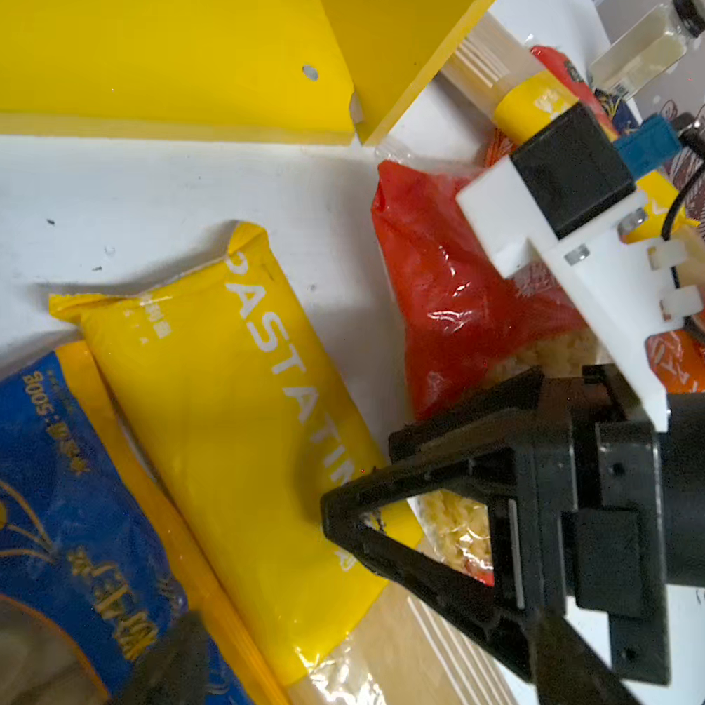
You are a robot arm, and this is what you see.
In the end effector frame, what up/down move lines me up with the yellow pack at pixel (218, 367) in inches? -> up 0.2 in
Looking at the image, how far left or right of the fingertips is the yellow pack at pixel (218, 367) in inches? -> left 2.2 in
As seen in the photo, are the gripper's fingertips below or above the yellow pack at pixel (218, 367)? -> below
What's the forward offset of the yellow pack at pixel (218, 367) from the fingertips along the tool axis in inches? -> 3.8 in
